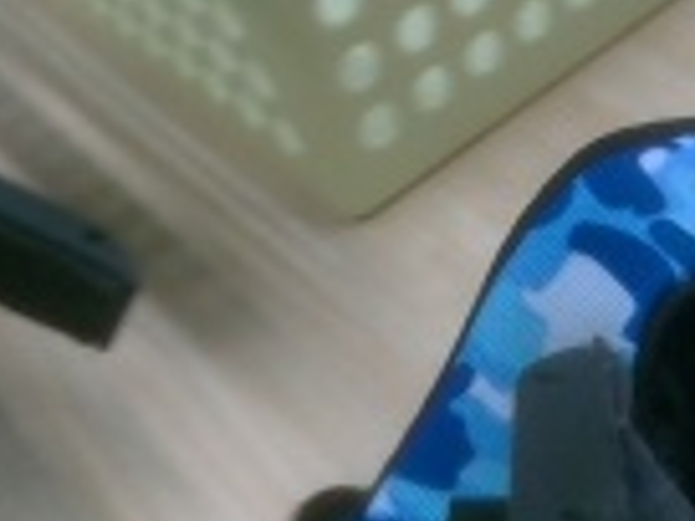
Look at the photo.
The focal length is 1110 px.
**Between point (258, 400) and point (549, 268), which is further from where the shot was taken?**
Point (258, 400)

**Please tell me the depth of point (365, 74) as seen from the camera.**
233 millimeters

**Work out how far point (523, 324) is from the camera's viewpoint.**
116 millimeters

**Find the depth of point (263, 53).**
223 millimeters

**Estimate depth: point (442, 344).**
225 millimeters

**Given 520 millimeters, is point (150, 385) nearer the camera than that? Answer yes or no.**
Yes

